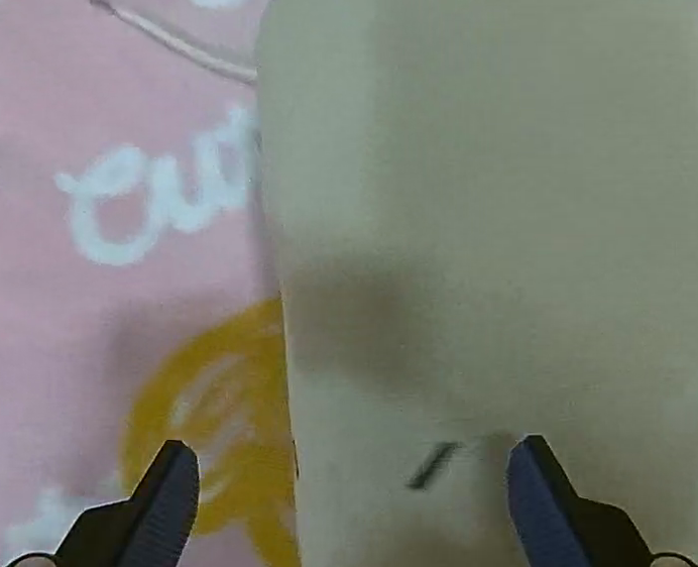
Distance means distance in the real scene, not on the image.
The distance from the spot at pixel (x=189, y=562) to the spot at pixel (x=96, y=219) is 15.2 cm.
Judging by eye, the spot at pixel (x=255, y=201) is 28.0 cm from the camera.
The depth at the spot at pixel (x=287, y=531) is 23.4 cm.
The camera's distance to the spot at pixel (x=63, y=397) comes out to 23.6 cm.
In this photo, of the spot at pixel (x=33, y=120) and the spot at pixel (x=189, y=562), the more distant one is the spot at pixel (x=33, y=120).
